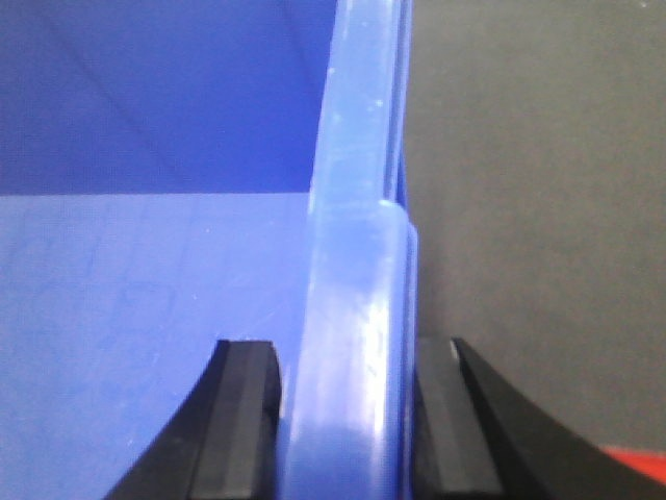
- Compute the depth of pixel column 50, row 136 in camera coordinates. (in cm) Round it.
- ~28 cm
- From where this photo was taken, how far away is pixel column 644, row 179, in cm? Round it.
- ~57 cm
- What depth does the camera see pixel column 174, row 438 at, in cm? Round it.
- ~8 cm
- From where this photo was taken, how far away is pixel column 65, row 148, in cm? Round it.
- ~29 cm
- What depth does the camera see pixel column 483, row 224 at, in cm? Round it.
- ~56 cm
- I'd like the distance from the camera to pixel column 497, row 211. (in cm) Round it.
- ~57 cm
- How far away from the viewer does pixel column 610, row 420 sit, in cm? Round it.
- ~43 cm
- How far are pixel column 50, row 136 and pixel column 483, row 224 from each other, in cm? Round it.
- ~43 cm
